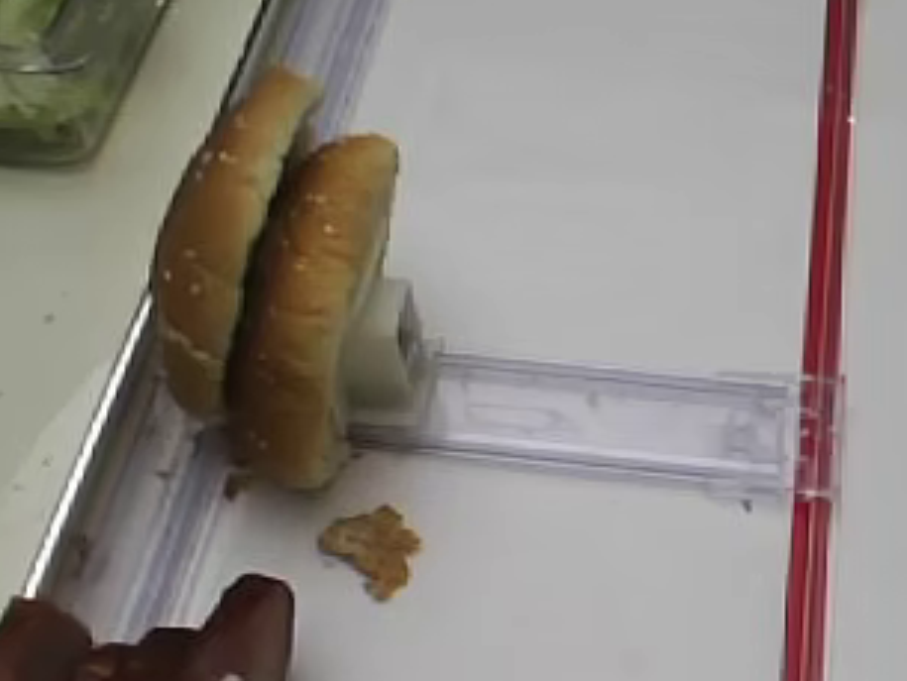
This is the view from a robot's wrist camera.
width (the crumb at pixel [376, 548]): 0.024m
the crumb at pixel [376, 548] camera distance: 0.378m
